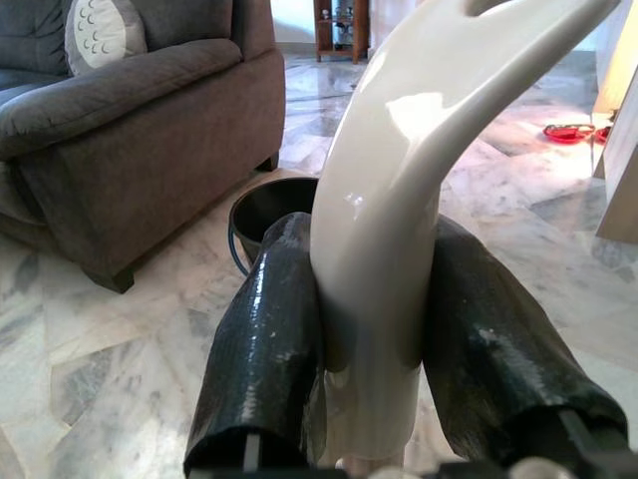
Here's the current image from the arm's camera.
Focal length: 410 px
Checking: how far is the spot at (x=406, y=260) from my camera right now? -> 62 mm
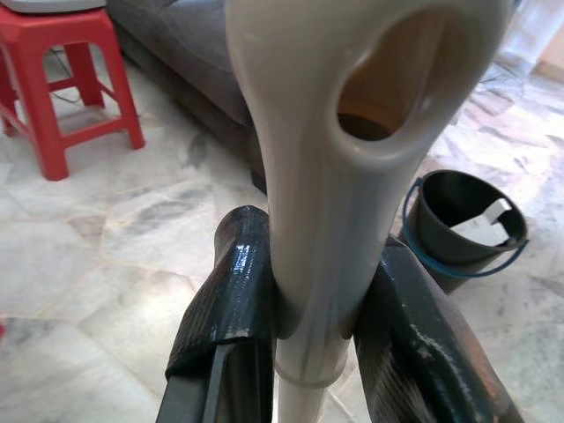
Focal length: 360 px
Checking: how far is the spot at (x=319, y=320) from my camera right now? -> 72 mm
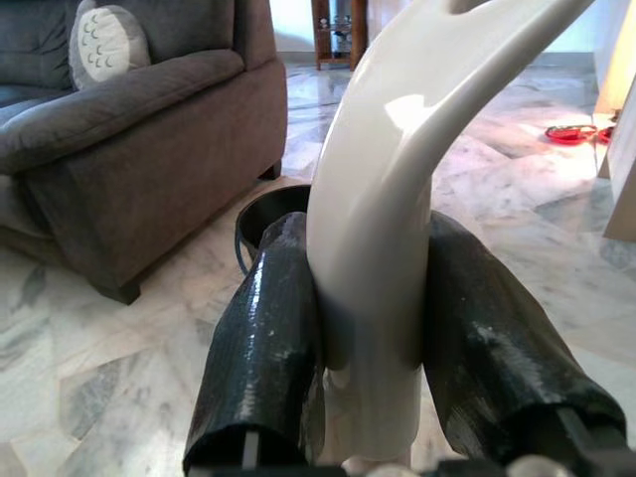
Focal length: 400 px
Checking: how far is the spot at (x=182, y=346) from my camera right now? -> 913 mm
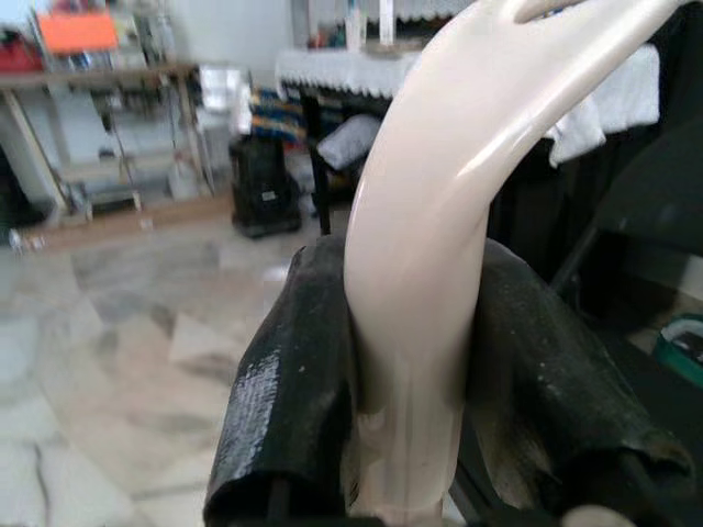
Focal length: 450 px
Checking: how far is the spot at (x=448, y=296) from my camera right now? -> 62 mm
